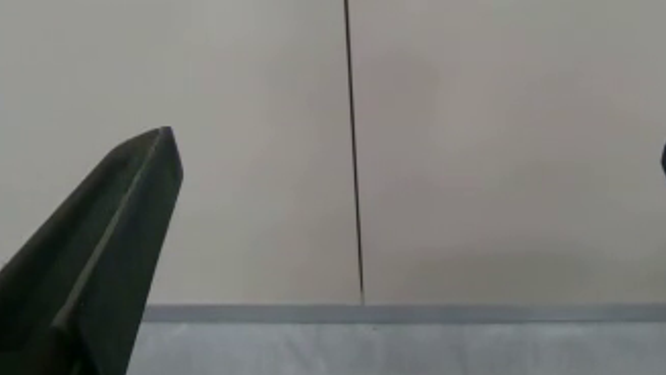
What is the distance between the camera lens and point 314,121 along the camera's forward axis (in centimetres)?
55.6

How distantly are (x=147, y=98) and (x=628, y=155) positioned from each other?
410 mm

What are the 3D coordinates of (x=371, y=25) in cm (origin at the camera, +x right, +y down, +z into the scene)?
(2.9, -12.0, 48.9)

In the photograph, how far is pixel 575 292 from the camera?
70.4 cm

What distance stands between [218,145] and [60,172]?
0.150 metres

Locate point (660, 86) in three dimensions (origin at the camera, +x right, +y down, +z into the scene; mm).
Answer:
(263, -81, 517)

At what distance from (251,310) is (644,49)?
1.766ft

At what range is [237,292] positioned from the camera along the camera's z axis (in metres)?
0.717

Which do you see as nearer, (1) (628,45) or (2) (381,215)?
(1) (628,45)

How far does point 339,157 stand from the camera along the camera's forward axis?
58.2 cm

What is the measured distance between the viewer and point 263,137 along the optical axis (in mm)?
571

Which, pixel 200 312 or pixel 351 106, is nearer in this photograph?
pixel 351 106

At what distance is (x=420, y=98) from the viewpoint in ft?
1.754

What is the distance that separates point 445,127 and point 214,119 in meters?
0.191

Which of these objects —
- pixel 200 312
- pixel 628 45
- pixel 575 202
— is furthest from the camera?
pixel 200 312

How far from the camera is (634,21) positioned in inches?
18.78

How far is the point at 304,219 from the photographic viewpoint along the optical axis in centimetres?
63.7

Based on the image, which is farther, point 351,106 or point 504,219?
point 504,219

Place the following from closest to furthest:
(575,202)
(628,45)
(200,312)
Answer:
(628,45)
(575,202)
(200,312)

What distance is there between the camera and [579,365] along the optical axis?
778 mm

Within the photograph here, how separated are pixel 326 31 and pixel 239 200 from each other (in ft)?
0.650

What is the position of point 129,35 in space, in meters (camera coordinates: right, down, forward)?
(-0.152, -0.114, 0.508)

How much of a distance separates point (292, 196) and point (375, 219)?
0.082 meters
